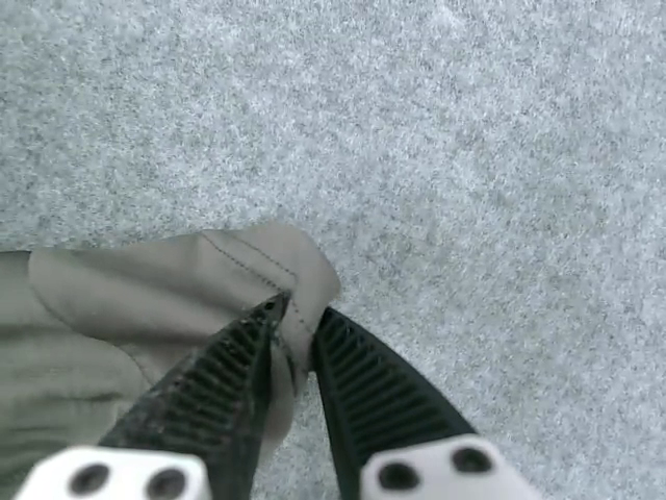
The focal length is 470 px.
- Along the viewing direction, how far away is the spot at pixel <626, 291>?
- The camera is 24.8 cm from the spot at pixel <626, 291>.
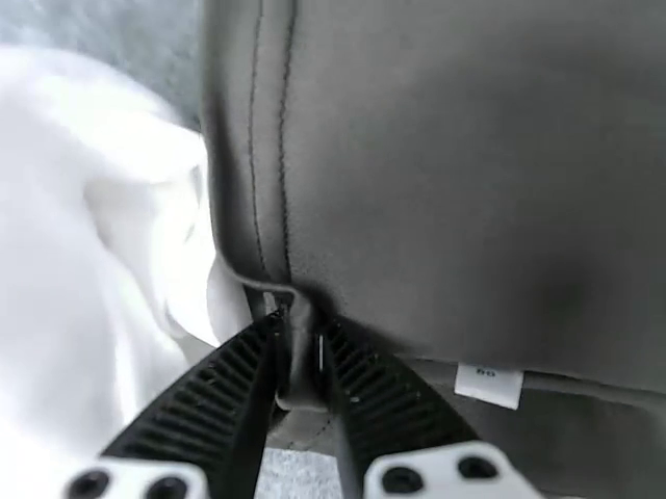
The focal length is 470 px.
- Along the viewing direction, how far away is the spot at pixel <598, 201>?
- The camera is 11.9 cm from the spot at pixel <598, 201>.
